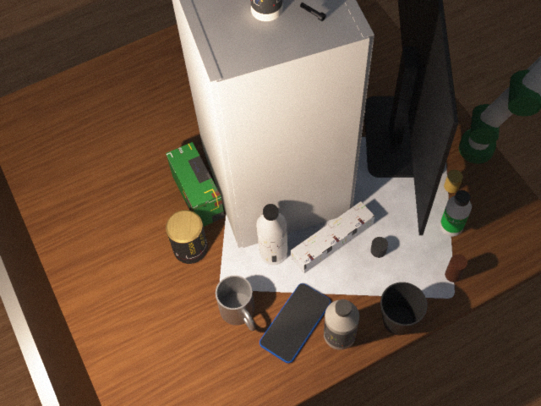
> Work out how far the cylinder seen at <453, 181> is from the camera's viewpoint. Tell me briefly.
About 1.62 m from the camera.
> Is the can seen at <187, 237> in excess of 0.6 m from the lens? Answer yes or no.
yes
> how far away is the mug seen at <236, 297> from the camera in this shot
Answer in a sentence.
The depth is 1.55 m.
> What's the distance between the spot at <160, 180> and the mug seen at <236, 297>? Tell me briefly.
Straight line: 0.34 m.
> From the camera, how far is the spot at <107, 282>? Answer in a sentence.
The camera is 1.58 m from the spot at <107, 282>.
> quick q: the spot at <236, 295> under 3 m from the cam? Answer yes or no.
yes
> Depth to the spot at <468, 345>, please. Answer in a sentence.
It's 2.13 m away.
